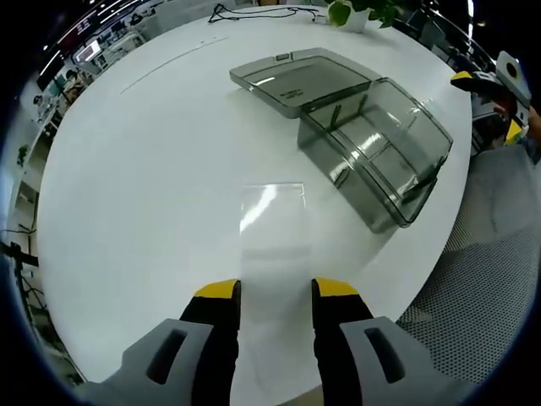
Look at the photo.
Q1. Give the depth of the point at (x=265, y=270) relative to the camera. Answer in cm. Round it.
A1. ~12 cm

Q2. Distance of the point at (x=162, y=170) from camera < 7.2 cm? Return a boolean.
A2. False

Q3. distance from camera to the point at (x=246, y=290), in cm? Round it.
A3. ~12 cm

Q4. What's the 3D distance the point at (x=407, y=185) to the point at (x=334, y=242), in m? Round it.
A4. ~0.10 m

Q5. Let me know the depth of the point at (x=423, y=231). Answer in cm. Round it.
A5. ~13 cm

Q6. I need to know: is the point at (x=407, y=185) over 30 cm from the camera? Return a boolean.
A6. False

